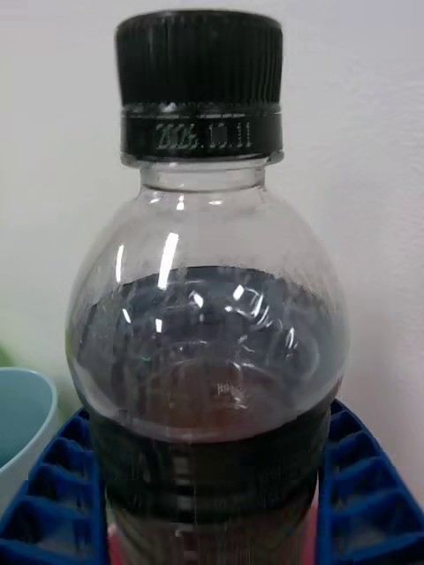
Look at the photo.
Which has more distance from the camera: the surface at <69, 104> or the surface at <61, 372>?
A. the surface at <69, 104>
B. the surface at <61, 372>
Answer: B. the surface at <61, 372>
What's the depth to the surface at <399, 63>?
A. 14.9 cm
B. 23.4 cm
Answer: A. 14.9 cm
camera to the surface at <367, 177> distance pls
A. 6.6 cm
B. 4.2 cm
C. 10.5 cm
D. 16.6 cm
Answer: D. 16.6 cm
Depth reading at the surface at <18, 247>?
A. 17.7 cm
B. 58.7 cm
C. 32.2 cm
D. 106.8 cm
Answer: C. 32.2 cm
